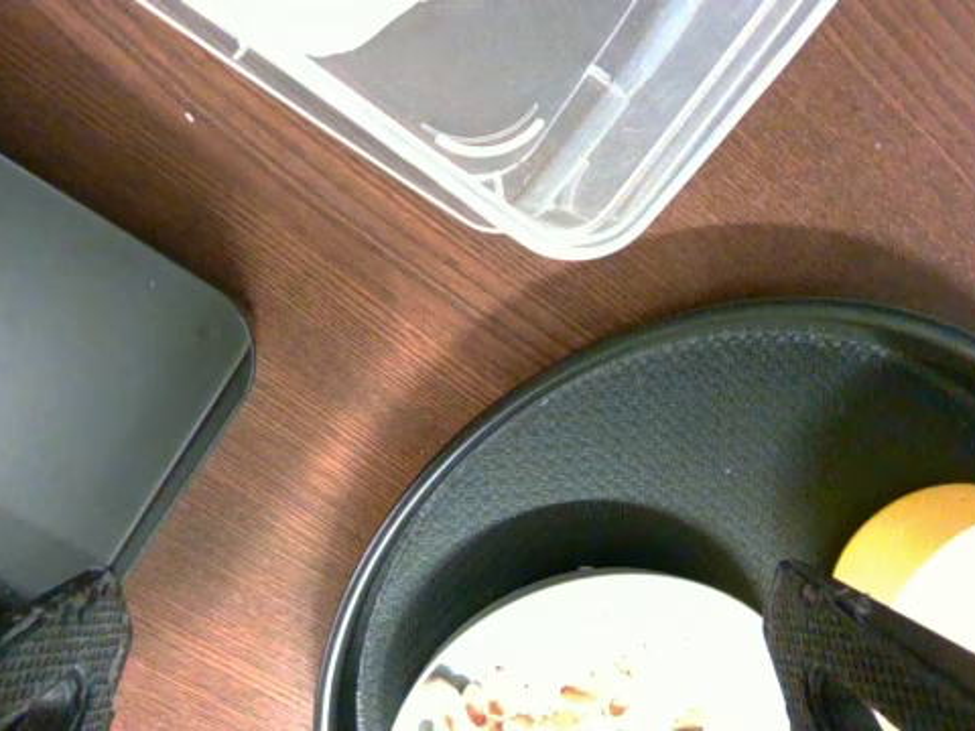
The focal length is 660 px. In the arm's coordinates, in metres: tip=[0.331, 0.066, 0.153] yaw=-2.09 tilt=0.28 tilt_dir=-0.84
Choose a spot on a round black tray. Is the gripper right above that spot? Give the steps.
Round black tray: pixel (697, 455)
Going straight down, the gripper lands at: (413, 372)
Gap right in the picture ≈ 0.117 m
Gap up in the picture ≈ -0.036 m
Picture right, in the arm's axes = (cos(yaw), sin(yaw)) = (cos(-2.09), sin(-2.09)) = (-0.496, -0.868)
Picture up, in the arm's axes = (-sin(yaw), cos(yaw)) = (0.868, -0.496)
Move = gap right × picture right + gap up × picture up = 0.117 × (-0.496, -0.868) + (-0.036) × (0.868, -0.496) = (-0.089, -0.084) m
New position = tip + move = (0.331, 0.066) + (-0.089, -0.084) = (0.242, -0.018) m
Length of the move = √((-0.089)² + (-0.084)²) = 0.122 m
Lined up (within 0.02 m)? 0.122 ≥ 0.02, so no
